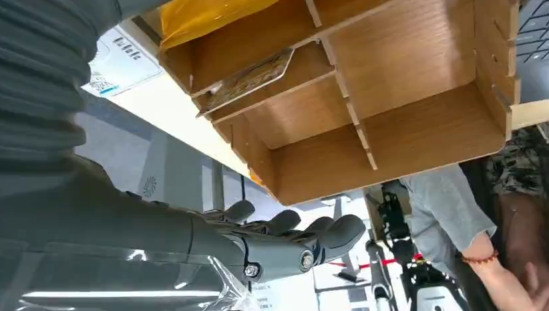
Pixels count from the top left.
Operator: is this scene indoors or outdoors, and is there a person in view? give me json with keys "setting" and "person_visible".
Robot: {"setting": "indoors", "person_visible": true}
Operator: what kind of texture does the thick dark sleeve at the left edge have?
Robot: it has a ribbed texture with rows of folds, like a bellows.
Operator: how far away is the box located at 421,127 from the camera in this shot
Roughly is fine. Don't use digits.
Robot: twenty-four centimetres
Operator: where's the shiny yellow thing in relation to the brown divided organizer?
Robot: the shiny yellow thing is in one of the organizer's compartments.
